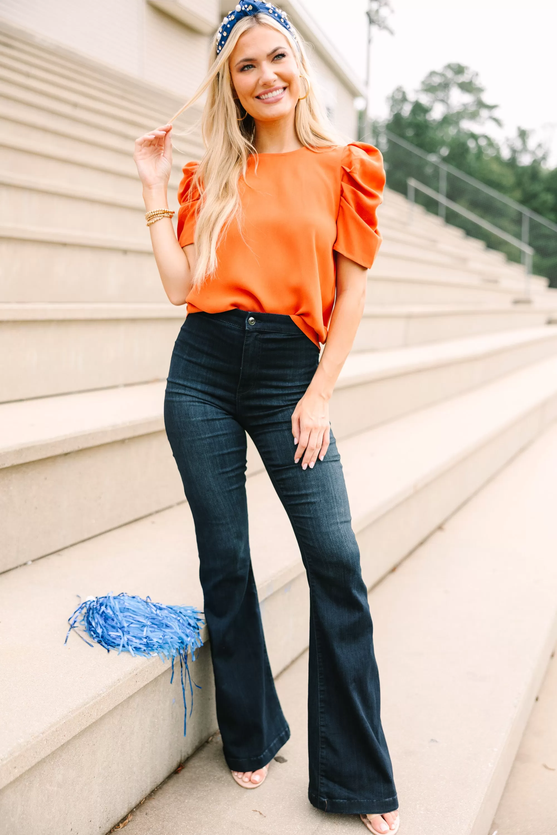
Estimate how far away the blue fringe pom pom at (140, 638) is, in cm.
134.9
